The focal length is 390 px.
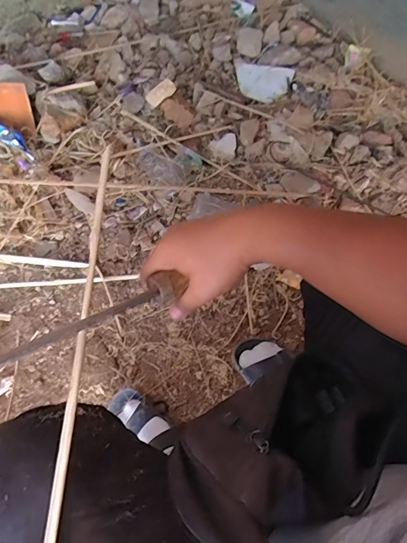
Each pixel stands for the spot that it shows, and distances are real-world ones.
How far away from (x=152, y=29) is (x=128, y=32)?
3.15 inches

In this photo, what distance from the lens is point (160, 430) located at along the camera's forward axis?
68.2cm

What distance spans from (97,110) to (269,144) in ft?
1.523

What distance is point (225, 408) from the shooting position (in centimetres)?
36.9

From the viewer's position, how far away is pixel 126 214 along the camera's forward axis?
0.928 m

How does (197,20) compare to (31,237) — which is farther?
(197,20)

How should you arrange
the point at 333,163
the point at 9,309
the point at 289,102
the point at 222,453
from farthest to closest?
1. the point at 289,102
2. the point at 333,163
3. the point at 9,309
4. the point at 222,453

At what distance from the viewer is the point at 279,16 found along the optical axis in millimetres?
1223

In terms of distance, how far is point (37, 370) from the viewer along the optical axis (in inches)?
30.67

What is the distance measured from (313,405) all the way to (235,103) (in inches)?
34.81

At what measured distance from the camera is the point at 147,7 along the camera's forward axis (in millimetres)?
1217

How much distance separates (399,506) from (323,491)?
0.167 ft

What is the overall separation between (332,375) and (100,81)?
3.429ft

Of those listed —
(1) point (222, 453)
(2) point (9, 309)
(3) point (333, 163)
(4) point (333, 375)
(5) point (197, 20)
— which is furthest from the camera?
(5) point (197, 20)

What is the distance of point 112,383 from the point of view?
0.768 metres

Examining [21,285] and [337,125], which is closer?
[21,285]

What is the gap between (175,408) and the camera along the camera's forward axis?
74.7 centimetres

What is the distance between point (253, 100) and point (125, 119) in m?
0.361

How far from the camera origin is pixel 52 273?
875 mm

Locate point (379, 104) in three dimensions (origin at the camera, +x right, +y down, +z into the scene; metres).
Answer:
(0.470, -0.446, 1.029)

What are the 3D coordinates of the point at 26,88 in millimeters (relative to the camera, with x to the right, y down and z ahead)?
(-440, -453, 956)

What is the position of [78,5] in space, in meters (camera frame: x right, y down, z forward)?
(-0.395, -0.842, 1.219)

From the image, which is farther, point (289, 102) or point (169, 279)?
point (289, 102)
